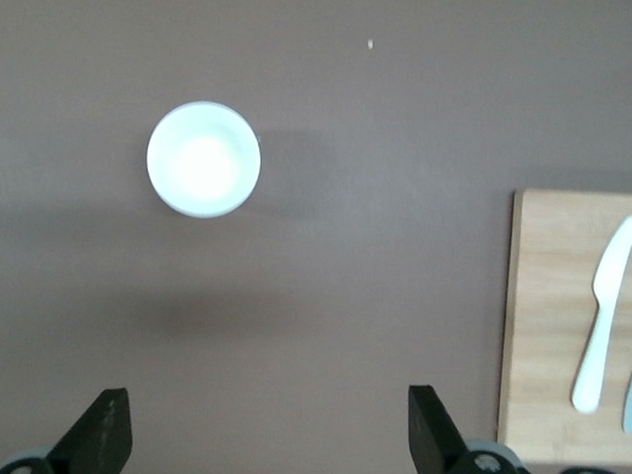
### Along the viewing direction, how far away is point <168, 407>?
About 15.9 inches

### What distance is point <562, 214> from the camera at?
About 15.9 inches

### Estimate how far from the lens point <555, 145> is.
About 16.4 inches

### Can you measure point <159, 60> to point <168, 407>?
About 11.6 inches

